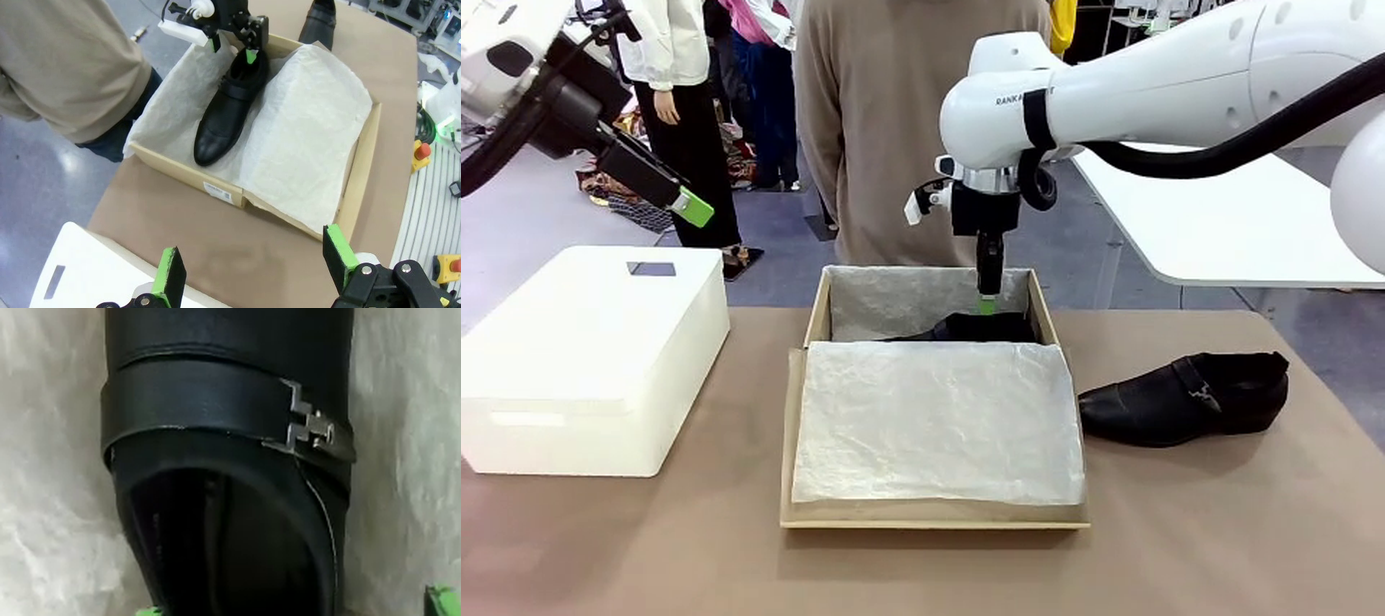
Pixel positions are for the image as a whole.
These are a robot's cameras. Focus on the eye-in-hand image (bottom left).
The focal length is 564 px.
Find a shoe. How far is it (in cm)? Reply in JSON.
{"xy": [225, 358], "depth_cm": 17.3}
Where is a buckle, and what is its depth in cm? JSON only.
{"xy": [310, 423], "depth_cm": 18.0}
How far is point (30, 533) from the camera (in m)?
0.181
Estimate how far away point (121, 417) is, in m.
0.168
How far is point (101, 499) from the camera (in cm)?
20.0
